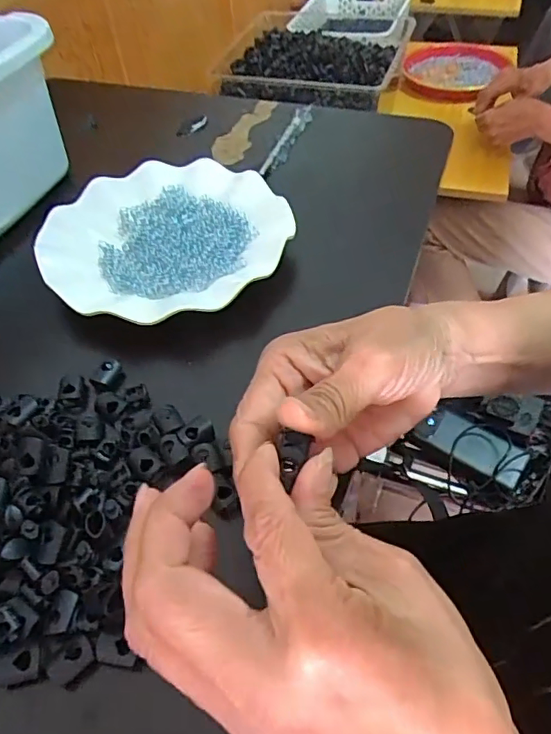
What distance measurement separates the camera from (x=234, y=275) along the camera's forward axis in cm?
38.9

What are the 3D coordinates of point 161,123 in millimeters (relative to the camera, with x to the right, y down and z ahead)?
(-132, -282, 629)

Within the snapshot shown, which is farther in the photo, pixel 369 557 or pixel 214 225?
pixel 214 225

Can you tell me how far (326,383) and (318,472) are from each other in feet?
0.135

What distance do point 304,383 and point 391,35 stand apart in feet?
3.138

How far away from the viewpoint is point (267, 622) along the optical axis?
0.159 meters

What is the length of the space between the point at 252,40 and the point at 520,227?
1.885 ft

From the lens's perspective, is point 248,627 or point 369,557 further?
point 369,557

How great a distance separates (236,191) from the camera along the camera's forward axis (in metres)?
0.438

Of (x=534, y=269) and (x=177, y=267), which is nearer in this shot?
(x=177, y=267)

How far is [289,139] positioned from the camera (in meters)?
0.516

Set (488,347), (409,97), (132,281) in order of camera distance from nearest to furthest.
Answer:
(488,347) → (132,281) → (409,97)

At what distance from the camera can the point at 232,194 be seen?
43.9 cm

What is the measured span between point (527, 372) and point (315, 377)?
5.66 inches

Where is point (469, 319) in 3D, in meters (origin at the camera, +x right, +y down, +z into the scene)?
(0.102, -0.025, 0.284)

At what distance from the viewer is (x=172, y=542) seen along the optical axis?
173 mm

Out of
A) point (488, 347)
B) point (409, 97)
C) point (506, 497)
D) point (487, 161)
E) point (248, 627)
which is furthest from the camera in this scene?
point (409, 97)

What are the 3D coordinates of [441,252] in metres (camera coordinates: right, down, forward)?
(0.299, -0.207, 0.976)

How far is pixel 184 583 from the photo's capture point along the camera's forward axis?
16.3cm

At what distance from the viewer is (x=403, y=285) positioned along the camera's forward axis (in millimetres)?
715

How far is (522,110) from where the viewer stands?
0.841 metres

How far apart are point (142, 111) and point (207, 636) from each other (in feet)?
2.032

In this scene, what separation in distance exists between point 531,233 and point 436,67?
428 mm
